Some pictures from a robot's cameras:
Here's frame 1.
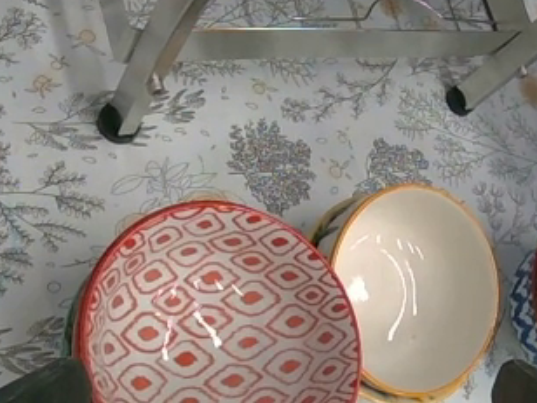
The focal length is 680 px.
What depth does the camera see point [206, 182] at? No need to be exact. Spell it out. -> forty-one centimetres
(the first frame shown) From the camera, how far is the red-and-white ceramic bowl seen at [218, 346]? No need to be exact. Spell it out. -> thirty-one centimetres
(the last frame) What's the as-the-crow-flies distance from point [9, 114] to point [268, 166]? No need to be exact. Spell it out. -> fifteen centimetres
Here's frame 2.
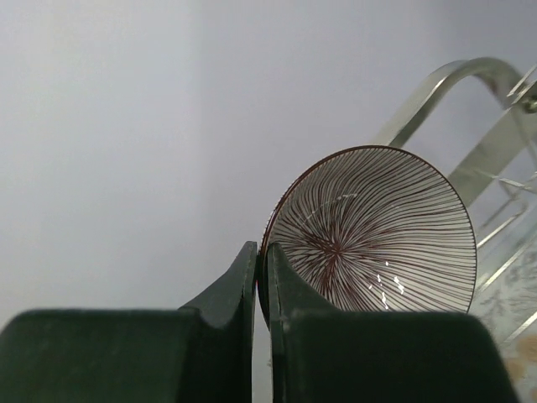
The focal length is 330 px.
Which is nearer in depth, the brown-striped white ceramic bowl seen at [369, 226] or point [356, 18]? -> the brown-striped white ceramic bowl seen at [369, 226]
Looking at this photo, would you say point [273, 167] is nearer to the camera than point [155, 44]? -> no
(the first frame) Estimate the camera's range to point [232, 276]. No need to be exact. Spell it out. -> thirty-two centimetres
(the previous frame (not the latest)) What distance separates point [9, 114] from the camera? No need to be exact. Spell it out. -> thirty-seven centimetres
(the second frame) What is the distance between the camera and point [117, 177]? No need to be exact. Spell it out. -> forty centimetres
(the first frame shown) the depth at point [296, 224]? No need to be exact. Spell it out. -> forty-two centimetres
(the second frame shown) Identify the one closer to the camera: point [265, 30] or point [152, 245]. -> point [265, 30]
